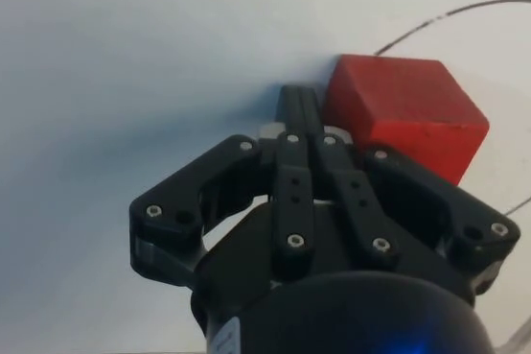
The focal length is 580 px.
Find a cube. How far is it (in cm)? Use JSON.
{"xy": [406, 113], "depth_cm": 22.4}
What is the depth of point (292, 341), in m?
0.111
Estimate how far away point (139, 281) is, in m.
0.349
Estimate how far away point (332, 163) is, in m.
0.182
